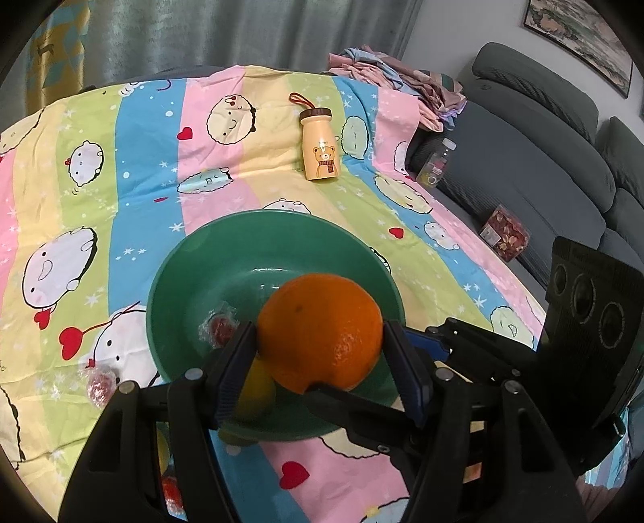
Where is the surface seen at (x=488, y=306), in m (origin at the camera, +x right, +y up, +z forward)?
(0.280, -0.073, 0.346)

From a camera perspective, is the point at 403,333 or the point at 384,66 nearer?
the point at 403,333

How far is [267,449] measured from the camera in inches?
6.30

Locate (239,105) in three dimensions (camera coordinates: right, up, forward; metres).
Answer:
(-0.146, 0.276, 0.349)

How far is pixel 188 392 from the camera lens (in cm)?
6.1

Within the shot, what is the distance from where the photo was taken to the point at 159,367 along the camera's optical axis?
12.3 cm

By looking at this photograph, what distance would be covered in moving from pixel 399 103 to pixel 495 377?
635 mm

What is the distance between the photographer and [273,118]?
401mm

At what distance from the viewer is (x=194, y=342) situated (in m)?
0.198

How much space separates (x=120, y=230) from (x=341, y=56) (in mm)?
719

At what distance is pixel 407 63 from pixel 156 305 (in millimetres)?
1450

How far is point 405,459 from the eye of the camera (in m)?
0.064

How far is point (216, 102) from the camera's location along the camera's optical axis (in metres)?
0.327

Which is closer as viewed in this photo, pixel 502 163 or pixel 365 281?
pixel 365 281

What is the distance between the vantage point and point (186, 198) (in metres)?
0.346

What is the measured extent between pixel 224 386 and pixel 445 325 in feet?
0.474

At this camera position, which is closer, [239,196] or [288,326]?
[288,326]

